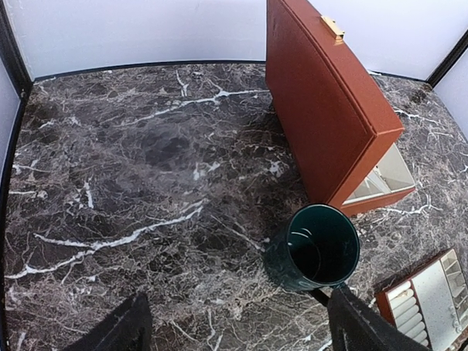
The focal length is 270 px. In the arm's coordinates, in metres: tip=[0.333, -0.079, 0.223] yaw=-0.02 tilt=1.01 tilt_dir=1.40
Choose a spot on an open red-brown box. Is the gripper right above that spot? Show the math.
Open red-brown box: at (334, 104)
Spot straight below the gripper: (197, 314)
Offset right in the image ≈ 0.084 m
Offset up in the image ≈ 0.147 m
Image right, in the arm's axes = (cos(yaw), sin(yaw)) = (cos(-0.02), sin(-0.02)) = (1.000, -0.020)
Image up, in the arm's axes = (-sin(yaw), cos(yaw)) = (0.020, 1.000)
Move = offset right × image right + offset up × image up = 0.084 × (1.000, -0.020) + 0.147 × (0.020, 1.000) = (0.087, 0.145) m
Target = tip + move = (0.333, -0.079) + (0.087, 0.145) = (0.420, 0.066) m
Length of the move = √(0.087² + 0.145²) = 0.169 m
Lined up (within 0.02 m)? 0.169 ≥ 0.02, so no
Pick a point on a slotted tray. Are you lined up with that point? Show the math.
Slotted tray: at (426, 300)
Spot straight below the gripper: (197, 314)
Offset right in the image ≈ 0.337 m
Offset up in the image ≈ -0.016 m (as if seen from straight overhead; perspective puts the point's pixel above the landing spot)
Image right, in the arm's axes = (cos(yaw), sin(yaw)) = (cos(-0.02), sin(-0.02)) = (1.000, -0.020)
Image up, in the arm's axes = (-sin(yaw), cos(yaw)) = (0.020, 1.000)
Move = offset right × image right + offset up × image up = 0.337 × (1.000, -0.020) + (-0.016) × (0.020, 1.000) = (0.337, -0.023) m
Target = tip + move = (0.333, -0.079) + (0.337, -0.023) = (0.670, -0.102) m
Length of the move = √(0.337² + (-0.023)²) = 0.338 m
Lined up (within 0.02 m)? 0.338 ≥ 0.02, so no
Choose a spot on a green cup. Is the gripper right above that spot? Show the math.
Green cup: at (315, 247)
Spot straight below the gripper: (197, 314)
Offset right in the image ≈ 0.148 m
Offset up in the image ≈ 0.084 m
Image right, in the arm's axes = (cos(yaw), sin(yaw)) = (cos(-0.02), sin(-0.02)) = (1.000, -0.020)
Image up, in the arm's axes = (-sin(yaw), cos(yaw)) = (0.020, 1.000)
Move = offset right × image right + offset up × image up = 0.148 × (1.000, -0.020) + 0.084 × (0.020, 1.000) = (0.150, 0.081) m
Target = tip + move = (0.333, -0.079) + (0.150, 0.081) = (0.483, 0.002) m
Length of the move = √(0.150² + 0.081²) = 0.170 m
Lined up (within 0.02 m)? 0.170 ≥ 0.02, so no
